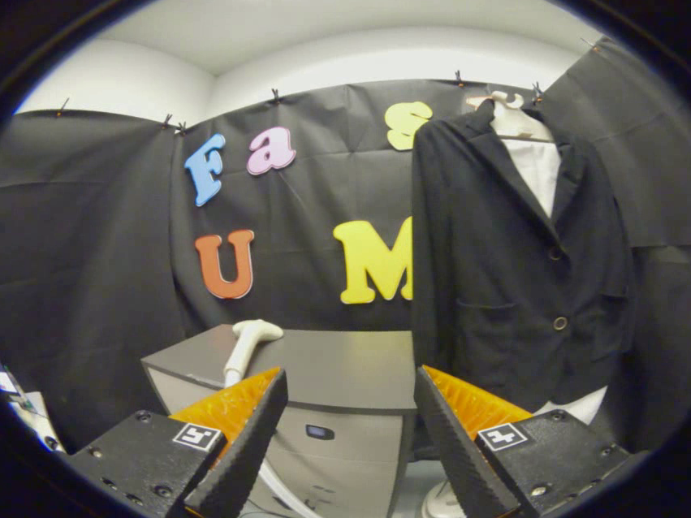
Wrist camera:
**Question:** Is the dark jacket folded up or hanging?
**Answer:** The dark jacket is hanging from a hanger.

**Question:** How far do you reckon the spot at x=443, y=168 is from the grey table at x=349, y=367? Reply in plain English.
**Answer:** The spot at x=443, y=168 and the grey table at x=349, y=367 sit about 16.2 inches from each other.

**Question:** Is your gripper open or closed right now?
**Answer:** Your gripper is open, with a gap between its two fingers.

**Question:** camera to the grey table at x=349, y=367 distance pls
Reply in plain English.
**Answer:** The grey table at x=349, y=367 is at a depth of 15.7 inches.

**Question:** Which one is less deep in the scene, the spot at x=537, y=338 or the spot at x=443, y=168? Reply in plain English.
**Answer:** The spot at x=537, y=338 and the spot at x=443, y=168 differ in depth, and the closer of them is the spot at x=537, y=338.

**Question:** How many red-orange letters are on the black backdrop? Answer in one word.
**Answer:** One

